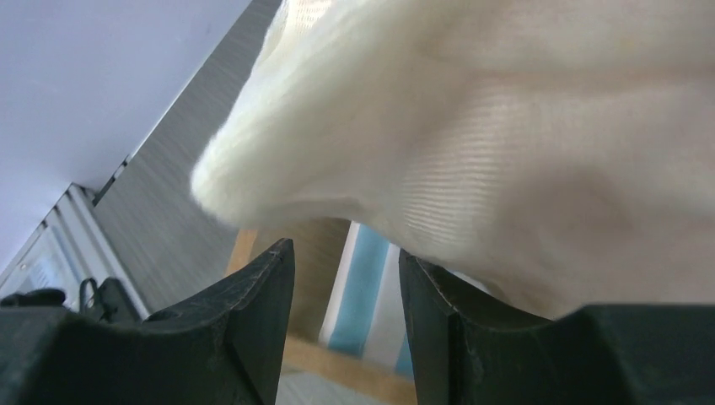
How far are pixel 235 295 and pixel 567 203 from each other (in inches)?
3.38

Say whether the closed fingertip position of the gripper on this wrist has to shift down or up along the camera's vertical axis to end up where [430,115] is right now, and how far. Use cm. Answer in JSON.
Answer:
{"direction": "up", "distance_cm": 4.1}

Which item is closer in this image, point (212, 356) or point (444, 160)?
point (212, 356)

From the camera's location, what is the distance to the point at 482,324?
0.065 metres

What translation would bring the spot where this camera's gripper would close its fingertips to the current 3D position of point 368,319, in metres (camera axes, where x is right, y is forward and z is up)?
(0.012, 0.059, -0.046)

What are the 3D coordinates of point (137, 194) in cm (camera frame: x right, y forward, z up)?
(-29.1, 48.9, 1.7)

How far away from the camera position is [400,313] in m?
0.204

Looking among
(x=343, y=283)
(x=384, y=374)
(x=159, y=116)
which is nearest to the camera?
(x=384, y=374)

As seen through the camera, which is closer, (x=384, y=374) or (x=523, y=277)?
(x=523, y=277)

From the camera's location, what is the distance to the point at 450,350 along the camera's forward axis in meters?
0.073

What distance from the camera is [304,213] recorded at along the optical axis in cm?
10.0

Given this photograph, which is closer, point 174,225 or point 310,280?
point 310,280

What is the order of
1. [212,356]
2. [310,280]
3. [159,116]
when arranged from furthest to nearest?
[159,116]
[310,280]
[212,356]

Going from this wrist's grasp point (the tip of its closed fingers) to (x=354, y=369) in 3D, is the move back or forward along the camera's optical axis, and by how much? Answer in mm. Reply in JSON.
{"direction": "forward", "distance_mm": 28}

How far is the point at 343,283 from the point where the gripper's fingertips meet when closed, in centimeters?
6.9

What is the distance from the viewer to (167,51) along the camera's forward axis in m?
0.546

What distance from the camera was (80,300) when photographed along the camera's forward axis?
0.443m

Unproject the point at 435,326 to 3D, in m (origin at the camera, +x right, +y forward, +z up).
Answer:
(0.019, 0.086, -0.028)

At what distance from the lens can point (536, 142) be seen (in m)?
0.086

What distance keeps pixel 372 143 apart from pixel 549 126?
42 mm

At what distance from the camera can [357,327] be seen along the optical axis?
20.6cm

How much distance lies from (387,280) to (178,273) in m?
0.299

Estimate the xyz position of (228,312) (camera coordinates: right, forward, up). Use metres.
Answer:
(-0.026, 0.076, -0.022)

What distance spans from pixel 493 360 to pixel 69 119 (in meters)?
0.642

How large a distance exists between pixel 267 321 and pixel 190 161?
1.365 ft

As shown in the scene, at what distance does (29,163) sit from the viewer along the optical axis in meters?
0.511
